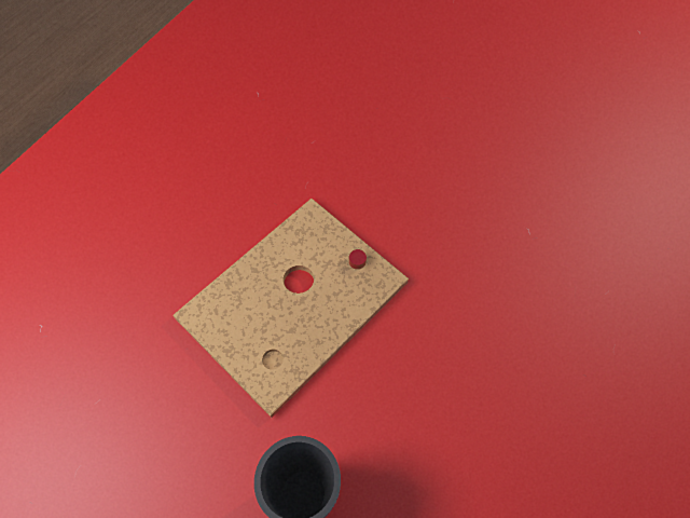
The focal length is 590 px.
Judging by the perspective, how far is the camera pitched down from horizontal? ~62°.
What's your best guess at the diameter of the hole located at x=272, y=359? ~15 mm.
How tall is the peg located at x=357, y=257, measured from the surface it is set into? ~8 mm.
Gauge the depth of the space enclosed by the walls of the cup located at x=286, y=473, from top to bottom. ~64 mm.
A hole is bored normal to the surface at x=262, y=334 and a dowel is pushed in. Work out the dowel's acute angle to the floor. ~90°.
